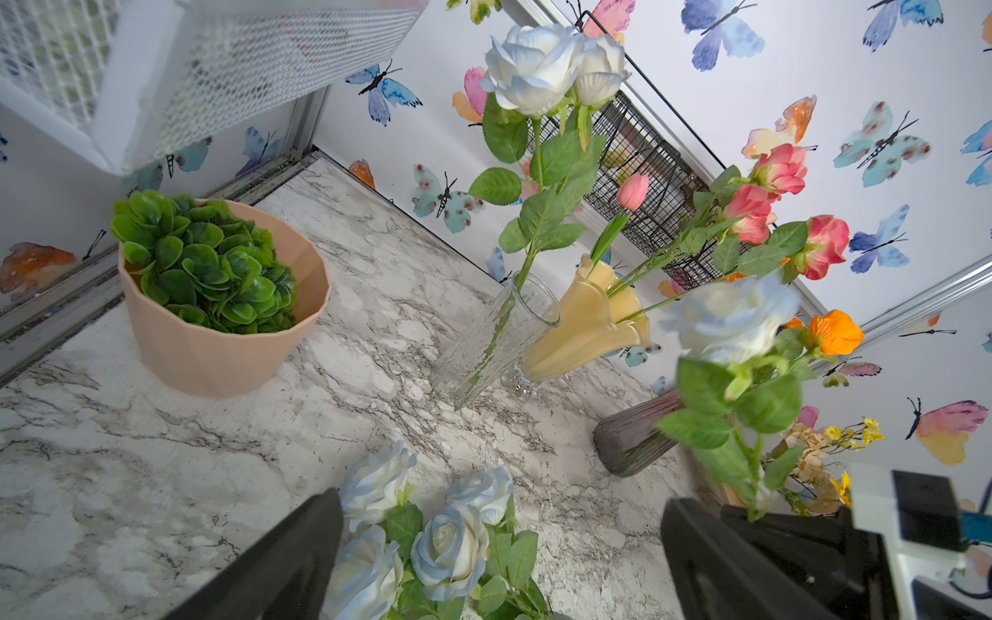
Centering the tool tip on the tan pot at (208, 362) calls for a sideways translation of 9.0 inches to the left.
In the photo, the pink bud at (632, 195) is found to the right of the gripper.
In the wrist camera frame, the gripper points at the pink bud at (632, 195) by going up.
The gap from the gripper tips to the broad green leaf at (494, 188) is around 11.2 inches.
In the gripper's forward direction, the gap from the tips to the tan pot at (208, 362) measures 6.4 inches.
